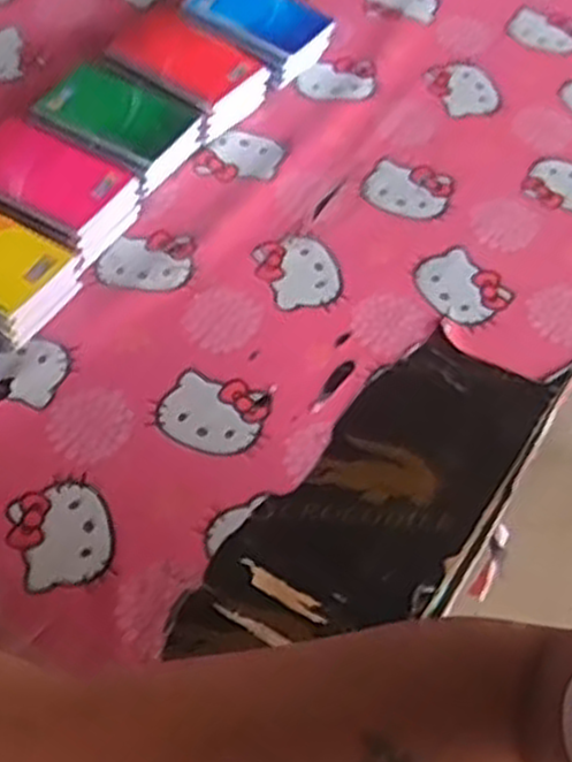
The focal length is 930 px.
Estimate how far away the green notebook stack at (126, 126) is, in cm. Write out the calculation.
Opposite edges: (61, 80), (187, 159)
Real span ≈ 13.4 cm
Span in the image = √((187 - 61)² + (159 - 80)²) = 149 px
Distance from the camera = focal length · real span / span in the image = 930 · 13.4 / 149 = 83.6 cm
